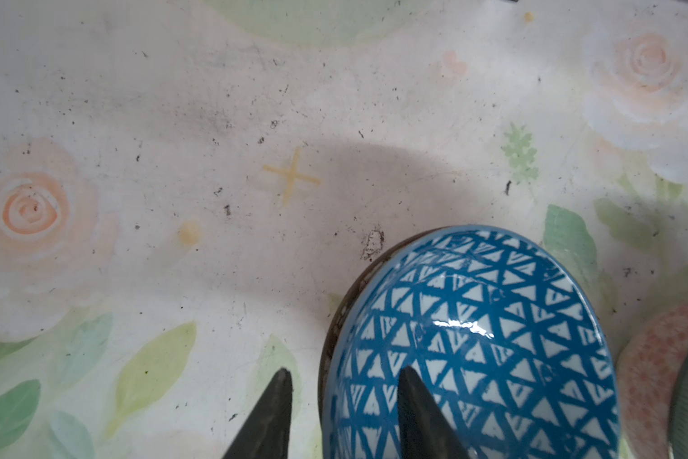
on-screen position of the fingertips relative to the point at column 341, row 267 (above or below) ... below
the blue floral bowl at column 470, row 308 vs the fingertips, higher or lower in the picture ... higher
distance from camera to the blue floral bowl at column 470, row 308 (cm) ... 14.8
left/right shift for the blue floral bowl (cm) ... right 6.2
